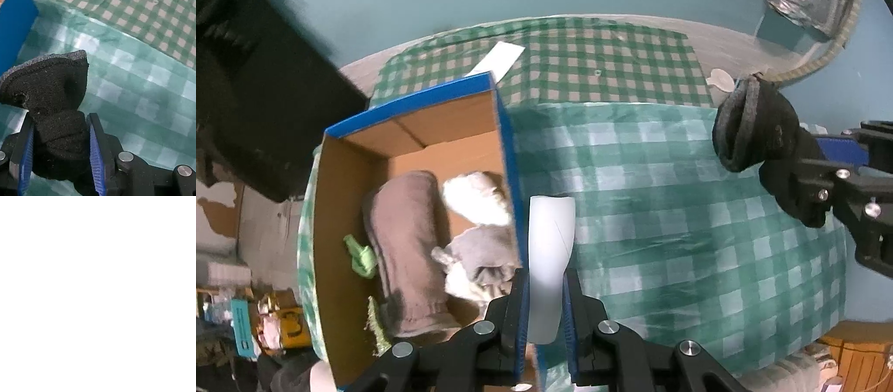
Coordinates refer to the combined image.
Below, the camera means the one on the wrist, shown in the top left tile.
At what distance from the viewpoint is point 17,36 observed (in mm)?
307

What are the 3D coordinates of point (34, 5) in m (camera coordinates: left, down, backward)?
(0.113, -0.166, -0.318)

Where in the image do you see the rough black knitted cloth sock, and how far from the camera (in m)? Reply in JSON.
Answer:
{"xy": [59, 93], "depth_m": 0.105}

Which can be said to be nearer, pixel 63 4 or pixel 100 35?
pixel 100 35

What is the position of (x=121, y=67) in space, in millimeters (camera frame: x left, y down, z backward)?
(-41, -51, -334)

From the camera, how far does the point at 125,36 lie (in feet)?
1.111

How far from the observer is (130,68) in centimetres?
33.4

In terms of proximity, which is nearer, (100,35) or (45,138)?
(45,138)

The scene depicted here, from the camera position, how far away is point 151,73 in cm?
33.2

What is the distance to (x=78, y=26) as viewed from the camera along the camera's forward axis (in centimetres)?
34.1

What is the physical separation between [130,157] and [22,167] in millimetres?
45

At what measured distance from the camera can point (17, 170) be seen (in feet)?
0.234

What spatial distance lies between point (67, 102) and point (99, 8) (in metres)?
0.665

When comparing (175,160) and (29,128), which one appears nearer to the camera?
(29,128)

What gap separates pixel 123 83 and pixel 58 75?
0.235 meters

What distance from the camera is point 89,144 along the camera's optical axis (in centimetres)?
10.6

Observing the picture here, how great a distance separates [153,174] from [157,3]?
0.774m

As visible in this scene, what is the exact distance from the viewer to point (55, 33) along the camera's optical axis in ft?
1.118
